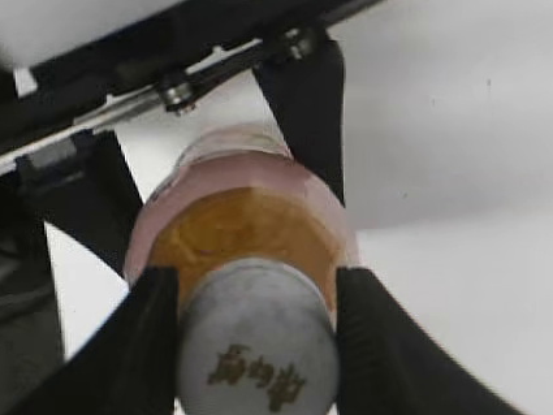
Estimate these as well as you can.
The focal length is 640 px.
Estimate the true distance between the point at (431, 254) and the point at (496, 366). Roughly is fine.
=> About 73 millimetres
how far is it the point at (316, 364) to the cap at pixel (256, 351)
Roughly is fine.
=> About 10 millimetres
